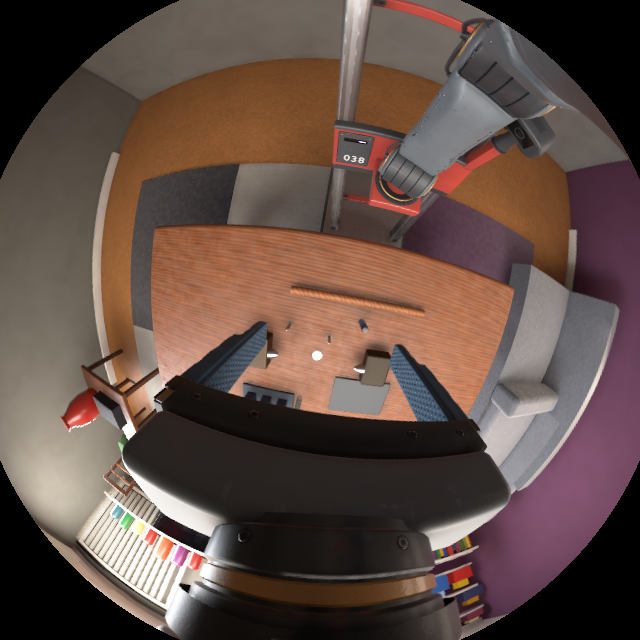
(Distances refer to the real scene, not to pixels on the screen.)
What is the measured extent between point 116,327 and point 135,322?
534 mm

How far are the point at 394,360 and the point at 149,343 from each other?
2.440m

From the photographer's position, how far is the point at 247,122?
1146 millimetres

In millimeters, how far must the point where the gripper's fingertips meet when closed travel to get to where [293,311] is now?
517

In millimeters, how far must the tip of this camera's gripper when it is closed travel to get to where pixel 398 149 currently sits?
492

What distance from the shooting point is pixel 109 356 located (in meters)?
1.582

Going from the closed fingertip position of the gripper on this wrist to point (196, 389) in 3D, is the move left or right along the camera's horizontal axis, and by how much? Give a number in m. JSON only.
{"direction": "left", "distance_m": 0.059}

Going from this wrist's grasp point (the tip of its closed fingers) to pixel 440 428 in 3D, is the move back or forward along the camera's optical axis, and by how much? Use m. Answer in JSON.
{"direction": "back", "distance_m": 0.138}

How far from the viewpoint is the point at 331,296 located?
2.181 feet

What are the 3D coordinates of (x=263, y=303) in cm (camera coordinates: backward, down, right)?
(-71.0, -5.7, -19.6)

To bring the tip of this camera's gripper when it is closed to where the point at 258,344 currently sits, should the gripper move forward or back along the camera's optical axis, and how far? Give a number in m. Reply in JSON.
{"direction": "back", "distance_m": 0.023}

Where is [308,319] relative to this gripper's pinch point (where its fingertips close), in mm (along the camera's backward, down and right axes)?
(-509, -26, -49)

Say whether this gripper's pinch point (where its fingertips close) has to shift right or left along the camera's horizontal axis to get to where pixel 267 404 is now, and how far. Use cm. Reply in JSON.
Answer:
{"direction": "left", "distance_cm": 3.0}

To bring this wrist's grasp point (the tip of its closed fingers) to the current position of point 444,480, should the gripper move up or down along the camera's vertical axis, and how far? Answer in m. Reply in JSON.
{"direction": "down", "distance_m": 0.024}

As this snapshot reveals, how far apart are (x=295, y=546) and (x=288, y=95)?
224.6cm

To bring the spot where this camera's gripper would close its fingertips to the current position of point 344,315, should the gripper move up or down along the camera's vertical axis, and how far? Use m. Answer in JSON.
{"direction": "up", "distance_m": 0.040}

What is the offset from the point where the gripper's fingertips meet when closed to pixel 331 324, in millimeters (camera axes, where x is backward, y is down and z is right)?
(-509, -9, 29)

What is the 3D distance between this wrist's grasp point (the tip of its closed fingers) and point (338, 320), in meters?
0.507

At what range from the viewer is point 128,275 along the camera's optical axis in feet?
5.106

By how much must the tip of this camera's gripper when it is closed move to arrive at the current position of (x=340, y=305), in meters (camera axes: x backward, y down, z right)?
(-0.490, -0.073, 0.058)
